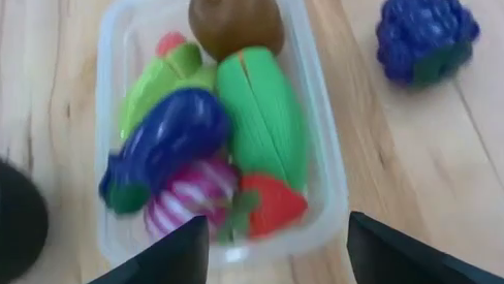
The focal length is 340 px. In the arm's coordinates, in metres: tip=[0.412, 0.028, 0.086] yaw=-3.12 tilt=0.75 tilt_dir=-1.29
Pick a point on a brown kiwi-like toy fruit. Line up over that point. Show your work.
Brown kiwi-like toy fruit: at (235, 22)
Spot straight below the gripper: (290, 247)
Gap right in the picture ≈ -0.021 m
Gap up in the picture ≈ 0.116 m
Picture right, in the arm's axes = (cos(yaw), sin(yaw)) = (cos(-3.12), sin(-3.12)) = (-1.000, -0.022)
Picture up, in the arm's axes = (-sin(yaw), cos(yaw)) = (0.022, -1.000)
Move = gap right × picture right + gap up × picture up = -0.021 × (-1.000, -0.022) + 0.116 × (0.022, -1.000) = (0.024, -0.116) m
New position = tip + move = (0.412, 0.028) + (0.024, -0.116) = (0.436, -0.088) m
Distance to move = √(0.024² + (-0.116)²) = 0.118 m
Already lined up (within 0.02 m)? 0.118 ≥ 0.02, so no
